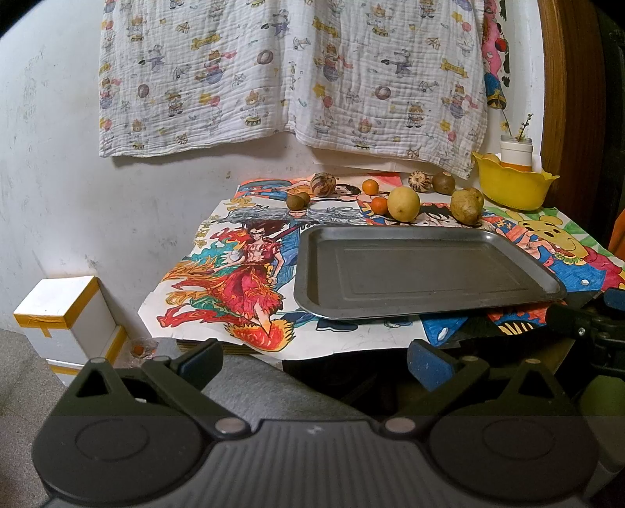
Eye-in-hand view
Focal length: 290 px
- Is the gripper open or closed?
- The gripper is open.
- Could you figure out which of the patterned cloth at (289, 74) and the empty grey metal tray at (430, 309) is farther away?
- the patterned cloth
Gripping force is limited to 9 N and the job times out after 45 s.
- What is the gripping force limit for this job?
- 9 N
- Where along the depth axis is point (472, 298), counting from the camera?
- roughly 10.5 inches
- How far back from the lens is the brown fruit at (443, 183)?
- roughly 23.2 inches
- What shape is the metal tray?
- Rectangular with rounded corners
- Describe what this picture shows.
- A gripper faces a table with a colourful illustrated covering, holding a grey metal tray, several round fruits and a yellow bowl, with a patterned cloth hanging on the wall behind.
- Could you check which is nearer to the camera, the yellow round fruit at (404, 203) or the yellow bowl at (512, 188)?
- the yellow round fruit
